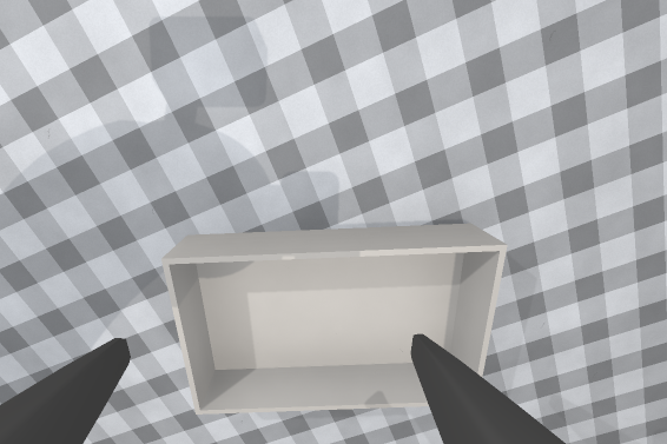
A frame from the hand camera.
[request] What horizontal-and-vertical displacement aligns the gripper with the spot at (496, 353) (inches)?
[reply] 6 right and 4 down
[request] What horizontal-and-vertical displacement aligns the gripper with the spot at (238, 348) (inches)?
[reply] 2 left and 4 down
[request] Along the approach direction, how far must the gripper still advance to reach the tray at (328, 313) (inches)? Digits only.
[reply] 4
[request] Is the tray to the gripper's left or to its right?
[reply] right
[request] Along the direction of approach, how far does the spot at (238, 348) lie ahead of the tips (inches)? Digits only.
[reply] 4
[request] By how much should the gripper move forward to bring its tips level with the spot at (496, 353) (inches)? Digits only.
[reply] 4
